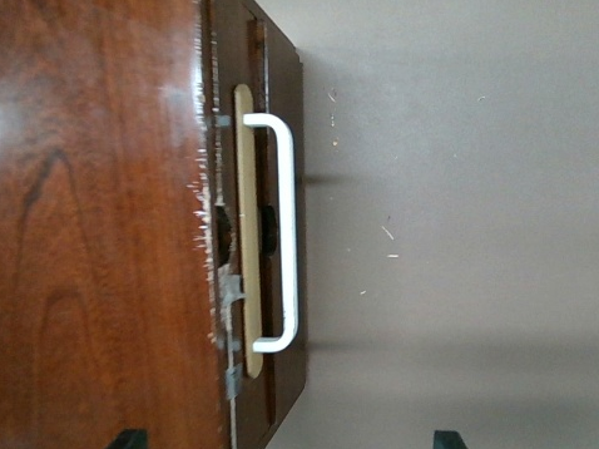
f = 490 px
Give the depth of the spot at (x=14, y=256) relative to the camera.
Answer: 327 mm
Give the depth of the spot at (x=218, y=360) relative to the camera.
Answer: 295 mm
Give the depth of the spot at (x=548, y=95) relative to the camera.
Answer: 429 mm
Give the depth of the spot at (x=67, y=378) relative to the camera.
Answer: 323 mm
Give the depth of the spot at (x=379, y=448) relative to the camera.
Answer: 485 mm
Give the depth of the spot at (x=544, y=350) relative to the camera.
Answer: 440 mm
